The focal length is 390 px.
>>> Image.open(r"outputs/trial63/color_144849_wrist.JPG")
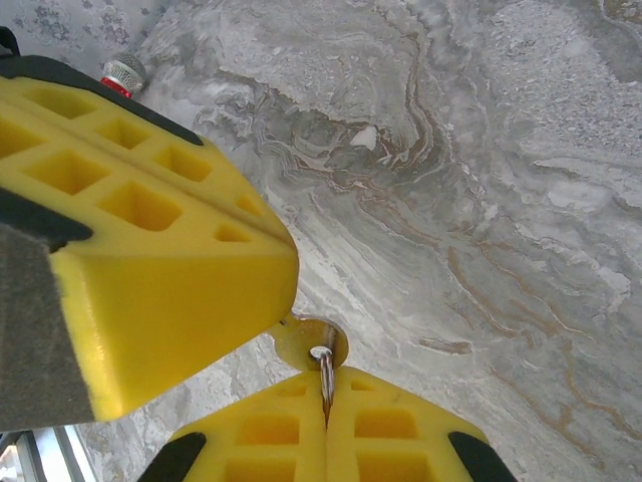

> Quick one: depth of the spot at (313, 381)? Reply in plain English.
The depth is 84 millimetres.
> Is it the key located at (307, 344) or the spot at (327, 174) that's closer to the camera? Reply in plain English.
Looks like the key located at (307, 344).
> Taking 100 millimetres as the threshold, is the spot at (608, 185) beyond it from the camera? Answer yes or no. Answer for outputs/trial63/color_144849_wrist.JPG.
yes
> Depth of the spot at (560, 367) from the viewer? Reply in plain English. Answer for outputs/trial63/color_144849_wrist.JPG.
156 millimetres or so.
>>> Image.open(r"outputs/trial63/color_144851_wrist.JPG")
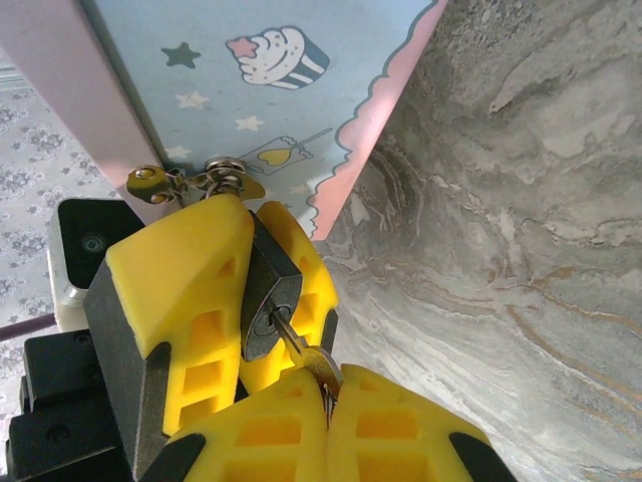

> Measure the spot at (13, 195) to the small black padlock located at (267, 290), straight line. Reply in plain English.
I'd say 775 millimetres.
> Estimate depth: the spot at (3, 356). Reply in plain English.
It's about 623 millimetres away.
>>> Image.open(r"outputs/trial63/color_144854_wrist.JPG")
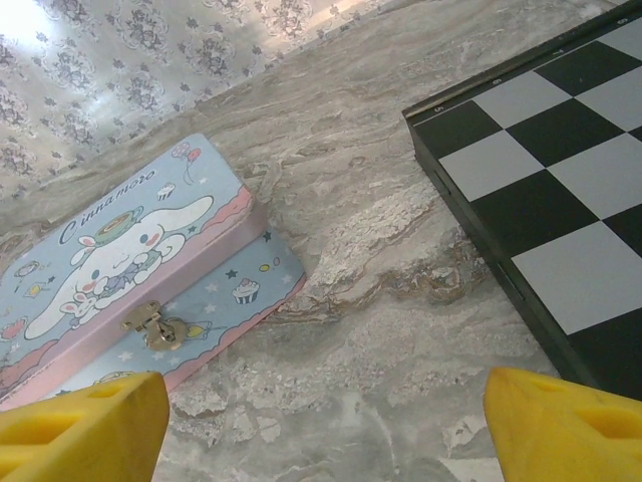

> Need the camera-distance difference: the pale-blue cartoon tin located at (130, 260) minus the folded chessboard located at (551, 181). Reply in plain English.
38 millimetres.
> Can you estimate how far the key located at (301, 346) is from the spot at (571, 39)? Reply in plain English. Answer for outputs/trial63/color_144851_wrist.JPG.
That's roughly 91 millimetres.
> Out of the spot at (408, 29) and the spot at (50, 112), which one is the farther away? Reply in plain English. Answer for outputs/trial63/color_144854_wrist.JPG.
The spot at (50, 112) is deeper.
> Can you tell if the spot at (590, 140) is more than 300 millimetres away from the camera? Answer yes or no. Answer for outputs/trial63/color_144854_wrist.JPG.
no
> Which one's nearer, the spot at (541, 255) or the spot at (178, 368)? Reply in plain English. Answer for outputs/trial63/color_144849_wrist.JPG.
The spot at (178, 368) is closest.
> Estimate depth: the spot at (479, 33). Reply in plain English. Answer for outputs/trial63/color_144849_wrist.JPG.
Approximately 253 millimetres.
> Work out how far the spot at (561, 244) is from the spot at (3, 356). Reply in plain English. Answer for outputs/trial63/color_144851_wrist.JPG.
roughly 799 millimetres
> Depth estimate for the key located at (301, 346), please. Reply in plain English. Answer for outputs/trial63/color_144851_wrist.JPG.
It's about 92 millimetres away.
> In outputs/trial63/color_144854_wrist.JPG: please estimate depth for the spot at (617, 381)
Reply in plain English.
Its depth is about 128 millimetres.
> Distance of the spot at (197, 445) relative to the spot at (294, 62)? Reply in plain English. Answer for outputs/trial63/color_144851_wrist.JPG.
Somewhere around 72 millimetres.
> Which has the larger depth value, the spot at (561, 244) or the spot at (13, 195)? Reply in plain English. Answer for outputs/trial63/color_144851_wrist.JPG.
The spot at (13, 195) is farther.
